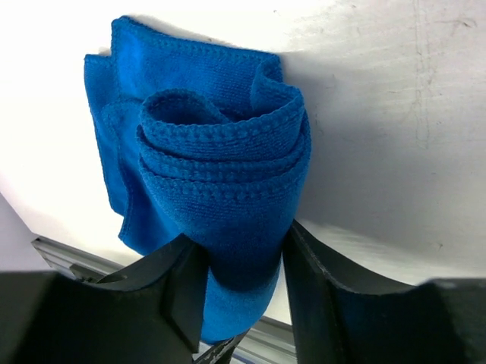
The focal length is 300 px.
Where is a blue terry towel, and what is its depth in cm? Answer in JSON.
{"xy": [203, 136], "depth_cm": 8.4}
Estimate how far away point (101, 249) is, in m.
0.396
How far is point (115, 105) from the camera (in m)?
0.170
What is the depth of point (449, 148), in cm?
10.0
